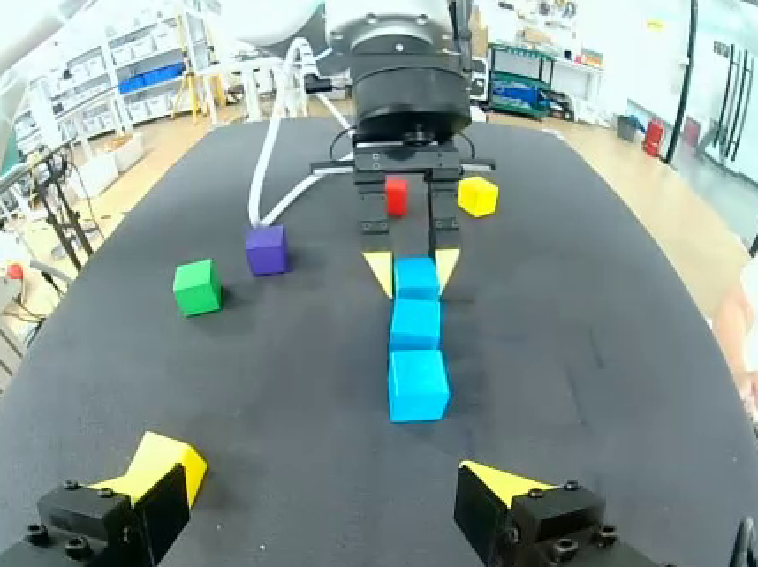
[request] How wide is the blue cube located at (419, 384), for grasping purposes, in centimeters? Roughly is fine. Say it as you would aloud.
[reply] three centimetres
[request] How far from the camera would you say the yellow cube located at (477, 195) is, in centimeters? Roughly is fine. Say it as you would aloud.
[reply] thirty-four centimetres
